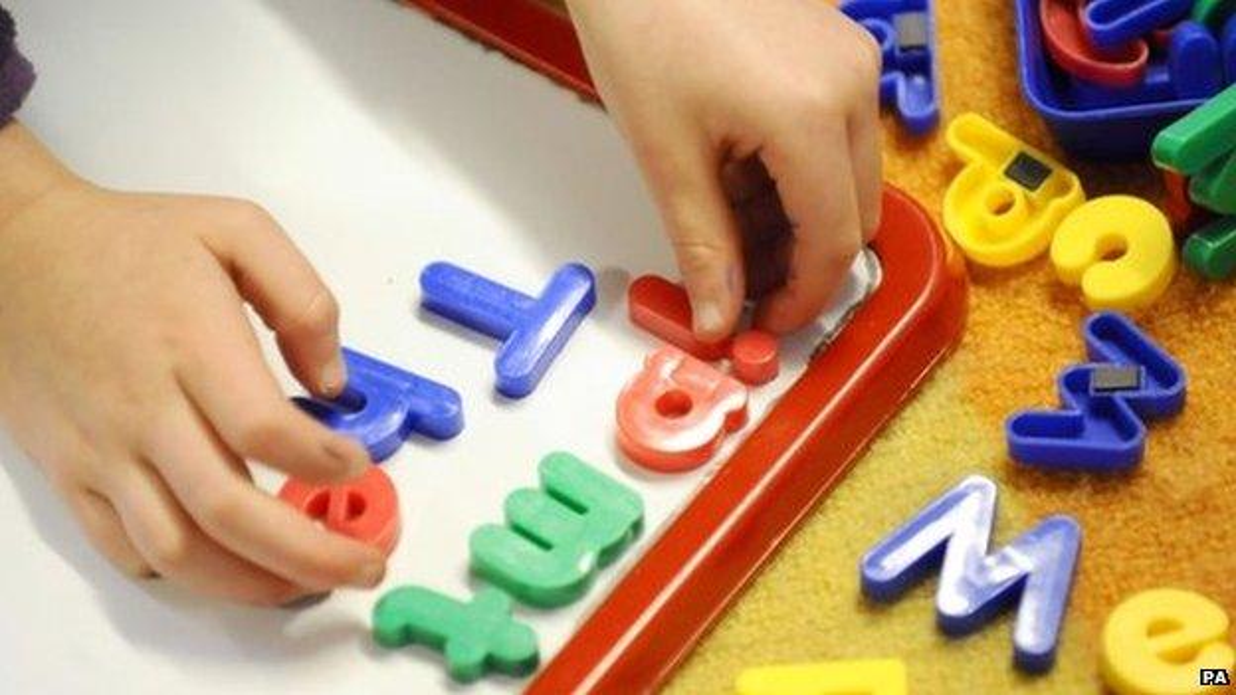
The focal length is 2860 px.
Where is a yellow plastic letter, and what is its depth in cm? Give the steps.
Position in the image: (1005, 195)
Opposite edges: (965, 113), (1034, 256)
Span in the image = sqrt((1034 - 965)^2 + (256 - 113)^2) = 159 px
Physical span: about 3.6 cm
Distance = focal length * physical span / span in the image = 2860 * 3.6 / 159 = 64.8 cm
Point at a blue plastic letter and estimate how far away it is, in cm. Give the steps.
Position in the image: (981, 571)
Opposite edges: (886, 537), (1066, 598)
Span in the image = sqrt((1066 - 886)^2 + (598 - 537)^2) = 190 px
Physical span: about 3.8 cm
Distance = focal length * physical span / span in the image = 2860 * 3.8 / 190 = 57.2 cm
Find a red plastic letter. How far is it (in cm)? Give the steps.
Position in the image: (678, 412)
Opposite edges: (618, 444), (737, 381)
Span in the image = sqrt((737 - 618)^2 + (444 - 381)^2) = 135 px
Physical span: about 2.8 cm
Distance = focal length * physical span / span in the image = 2860 * 2.8 / 135 = 59.3 cm
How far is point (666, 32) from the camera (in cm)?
59.0
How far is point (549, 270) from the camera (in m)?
0.632
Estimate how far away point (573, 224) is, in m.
0.640
